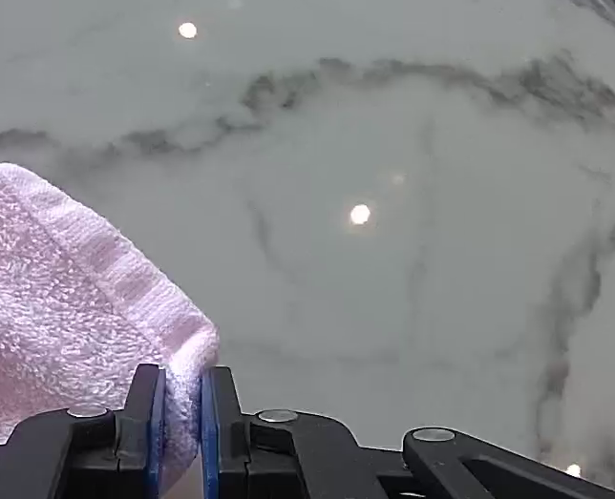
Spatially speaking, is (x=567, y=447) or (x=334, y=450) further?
(x=567, y=447)

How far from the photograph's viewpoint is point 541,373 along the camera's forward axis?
269 mm

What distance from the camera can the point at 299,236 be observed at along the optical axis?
25.1cm

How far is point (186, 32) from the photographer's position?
0.264m

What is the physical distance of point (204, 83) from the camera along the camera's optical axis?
0.260 meters

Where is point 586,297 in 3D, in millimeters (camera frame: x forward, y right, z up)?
(290, 120, -21)

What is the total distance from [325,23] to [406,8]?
4.5 cm

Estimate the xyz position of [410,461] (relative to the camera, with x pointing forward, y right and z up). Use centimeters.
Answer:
(9.2, 1.4, -2.8)

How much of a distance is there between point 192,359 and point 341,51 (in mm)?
177

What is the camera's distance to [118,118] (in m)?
0.243

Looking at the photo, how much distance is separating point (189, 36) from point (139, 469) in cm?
20.8

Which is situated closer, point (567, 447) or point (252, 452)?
point (252, 452)

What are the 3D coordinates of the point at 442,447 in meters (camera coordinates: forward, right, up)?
(0.093, 0.019, -0.027)

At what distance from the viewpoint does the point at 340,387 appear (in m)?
0.238

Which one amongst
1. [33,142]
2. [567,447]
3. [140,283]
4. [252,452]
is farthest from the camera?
[567,447]

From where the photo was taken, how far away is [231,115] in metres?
0.259

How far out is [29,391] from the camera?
144 millimetres

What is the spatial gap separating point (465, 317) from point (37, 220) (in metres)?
0.166

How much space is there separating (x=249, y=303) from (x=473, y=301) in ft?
0.290

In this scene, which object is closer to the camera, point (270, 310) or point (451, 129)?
point (270, 310)

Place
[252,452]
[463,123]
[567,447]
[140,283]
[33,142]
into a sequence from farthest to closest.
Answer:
1. [463,123]
2. [567,447]
3. [33,142]
4. [140,283]
5. [252,452]

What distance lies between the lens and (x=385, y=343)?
0.250 m

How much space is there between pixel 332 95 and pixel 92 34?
9.6cm
